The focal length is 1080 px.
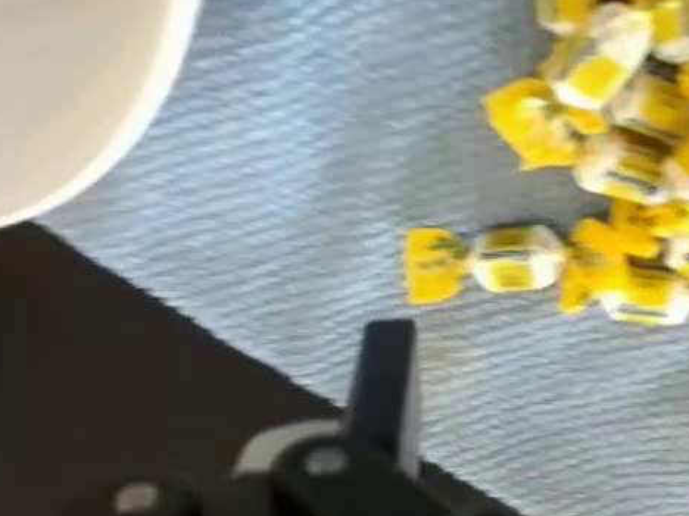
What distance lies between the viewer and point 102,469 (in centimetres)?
39.8

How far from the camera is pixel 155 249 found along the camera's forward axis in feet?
1.072

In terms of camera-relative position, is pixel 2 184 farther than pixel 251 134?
No

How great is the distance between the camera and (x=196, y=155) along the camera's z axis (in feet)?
1.000

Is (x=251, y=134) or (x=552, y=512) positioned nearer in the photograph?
(x=251, y=134)

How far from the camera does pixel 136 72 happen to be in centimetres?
21.6

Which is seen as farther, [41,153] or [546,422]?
[546,422]

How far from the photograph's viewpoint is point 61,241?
344mm

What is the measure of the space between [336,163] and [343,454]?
7.22 inches

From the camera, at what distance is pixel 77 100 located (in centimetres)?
25.5

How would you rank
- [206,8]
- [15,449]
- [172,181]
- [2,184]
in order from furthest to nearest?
[15,449] → [172,181] → [206,8] → [2,184]

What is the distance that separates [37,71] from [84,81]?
24 mm

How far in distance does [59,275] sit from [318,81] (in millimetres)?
117

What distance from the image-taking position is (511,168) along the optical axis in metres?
0.283

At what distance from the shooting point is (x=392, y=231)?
0.993 feet

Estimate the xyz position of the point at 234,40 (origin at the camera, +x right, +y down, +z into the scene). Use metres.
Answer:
(-0.027, -0.055, 0.281)

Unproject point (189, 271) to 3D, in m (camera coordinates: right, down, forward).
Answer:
(-0.045, 0.004, 0.328)

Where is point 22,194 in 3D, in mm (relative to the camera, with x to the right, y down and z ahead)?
(-67, -14, 244)

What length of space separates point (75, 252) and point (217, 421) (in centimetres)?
7.2

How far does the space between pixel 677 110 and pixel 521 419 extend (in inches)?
4.69

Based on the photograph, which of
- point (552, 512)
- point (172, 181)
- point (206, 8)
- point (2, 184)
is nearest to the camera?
point (2, 184)

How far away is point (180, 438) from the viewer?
0.378 m
